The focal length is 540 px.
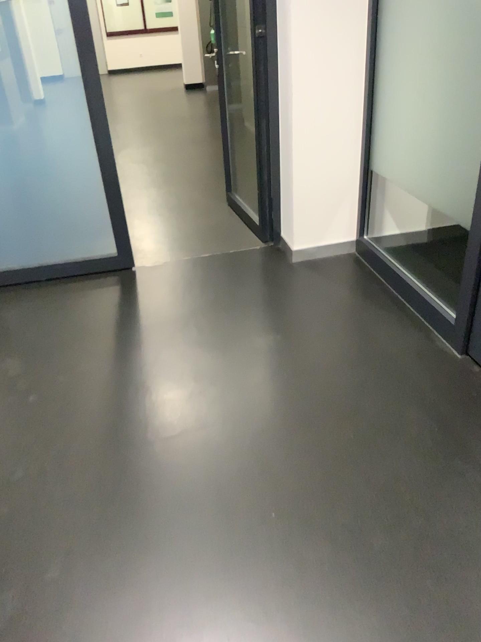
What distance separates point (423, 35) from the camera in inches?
87.9

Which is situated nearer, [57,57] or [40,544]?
[40,544]

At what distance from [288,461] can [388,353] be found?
77 centimetres

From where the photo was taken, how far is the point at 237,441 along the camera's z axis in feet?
6.40

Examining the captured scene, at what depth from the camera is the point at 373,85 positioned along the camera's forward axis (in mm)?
2814

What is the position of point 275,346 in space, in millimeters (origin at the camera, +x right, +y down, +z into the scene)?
(165, 146, 2447)

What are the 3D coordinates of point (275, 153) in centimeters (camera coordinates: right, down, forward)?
(21, -93, 310)

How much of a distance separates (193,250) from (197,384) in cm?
142

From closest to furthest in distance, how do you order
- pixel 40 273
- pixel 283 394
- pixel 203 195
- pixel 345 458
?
pixel 345 458
pixel 283 394
pixel 40 273
pixel 203 195

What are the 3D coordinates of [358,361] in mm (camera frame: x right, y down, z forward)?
(512, 203, 2311)

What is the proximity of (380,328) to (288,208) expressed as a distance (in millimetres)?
1027

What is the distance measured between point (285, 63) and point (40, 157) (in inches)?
55.3

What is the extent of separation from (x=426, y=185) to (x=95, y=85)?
1.75 metres

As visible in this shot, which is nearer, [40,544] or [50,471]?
[40,544]

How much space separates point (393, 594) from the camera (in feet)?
4.67

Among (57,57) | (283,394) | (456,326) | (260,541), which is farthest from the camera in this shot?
(57,57)

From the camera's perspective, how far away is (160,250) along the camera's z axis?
3.47 metres

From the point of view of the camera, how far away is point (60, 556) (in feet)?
5.21

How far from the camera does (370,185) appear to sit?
122 inches

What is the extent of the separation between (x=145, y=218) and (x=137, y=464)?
244cm

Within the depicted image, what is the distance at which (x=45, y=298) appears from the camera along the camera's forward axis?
303cm

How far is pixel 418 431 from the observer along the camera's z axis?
6.33 feet

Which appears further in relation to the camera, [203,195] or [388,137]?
[203,195]
